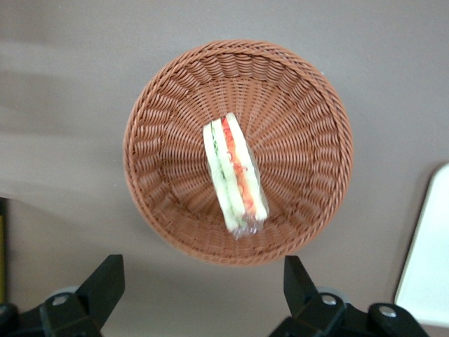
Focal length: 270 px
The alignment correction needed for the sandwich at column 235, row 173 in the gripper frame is 0.9 inches to the right and 1.0 inches up.
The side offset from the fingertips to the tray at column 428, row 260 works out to 13.1 inches to the right.
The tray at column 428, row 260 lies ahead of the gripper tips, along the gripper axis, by 9.6 inches.
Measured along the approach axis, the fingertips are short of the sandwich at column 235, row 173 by 6.0 inches.
